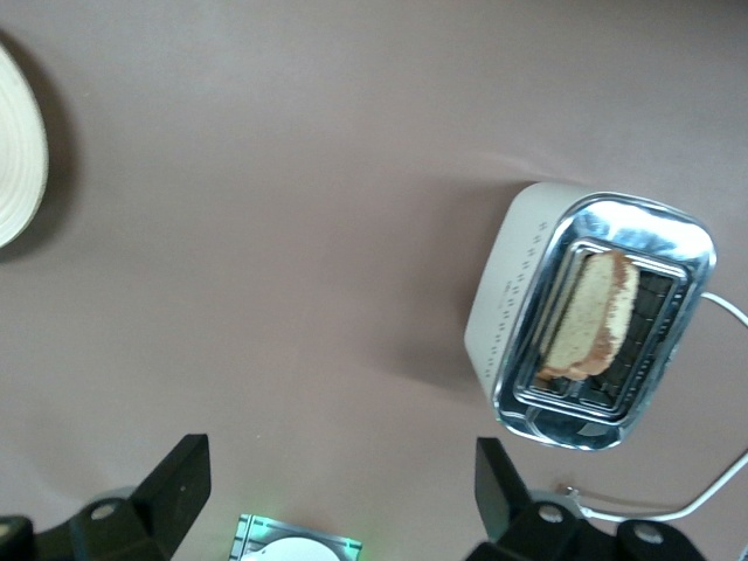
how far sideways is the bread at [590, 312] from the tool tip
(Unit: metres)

0.185 metres to the right, approximately.

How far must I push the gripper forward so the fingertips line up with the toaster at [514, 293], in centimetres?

27.8 centimetres in the pointing direction.

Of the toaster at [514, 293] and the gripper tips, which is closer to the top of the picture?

The toaster at [514, 293] is closer to the top edge than the gripper tips.

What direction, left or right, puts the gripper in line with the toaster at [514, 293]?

The toaster at [514, 293]? right.

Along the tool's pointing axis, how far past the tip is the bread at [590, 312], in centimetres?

20.0 centimetres.

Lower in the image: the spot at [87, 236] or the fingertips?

The fingertips are lower in the image.

